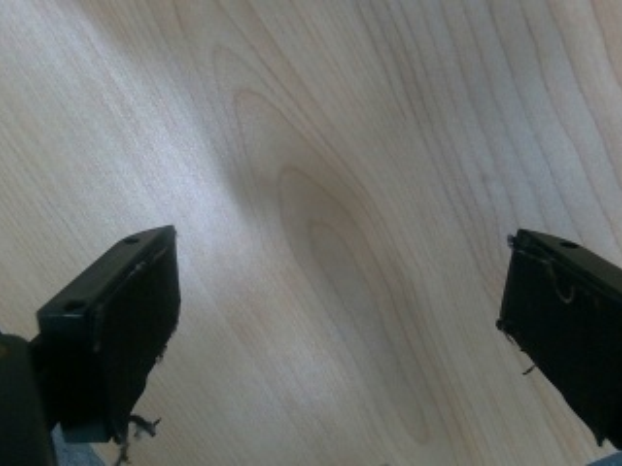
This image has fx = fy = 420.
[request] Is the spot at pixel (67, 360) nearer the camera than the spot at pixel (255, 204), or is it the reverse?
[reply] The spot at pixel (67, 360).
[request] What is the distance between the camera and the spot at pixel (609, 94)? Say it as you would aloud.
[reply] Six inches.
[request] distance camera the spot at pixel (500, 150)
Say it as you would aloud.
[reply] Six inches.
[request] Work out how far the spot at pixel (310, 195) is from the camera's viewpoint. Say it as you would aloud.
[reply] Six inches.
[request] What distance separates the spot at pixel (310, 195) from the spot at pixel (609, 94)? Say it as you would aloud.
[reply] Four inches.
